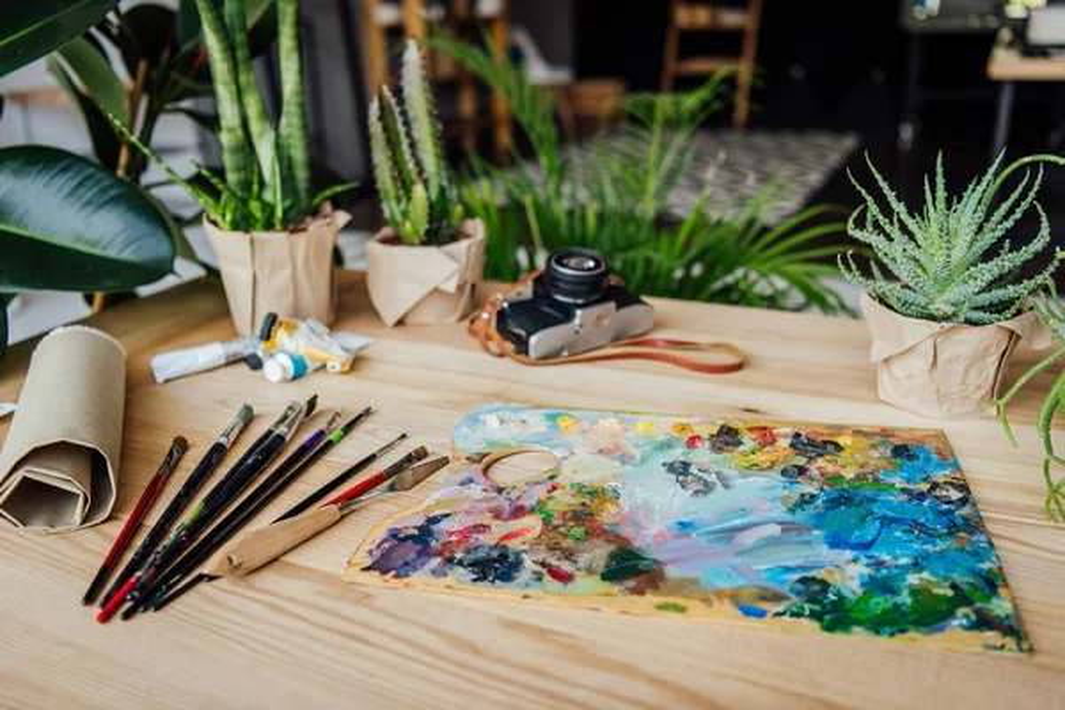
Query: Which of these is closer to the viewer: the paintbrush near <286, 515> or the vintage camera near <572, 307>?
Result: The paintbrush is in front.
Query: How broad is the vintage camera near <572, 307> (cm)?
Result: Best guess: 11.2 cm.
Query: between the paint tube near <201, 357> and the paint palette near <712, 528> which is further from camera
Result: That's the paint tube.
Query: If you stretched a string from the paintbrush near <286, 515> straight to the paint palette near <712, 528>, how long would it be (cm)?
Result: Best guess: 26.0 cm.
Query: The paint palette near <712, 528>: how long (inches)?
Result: Maybe 14.7 in.
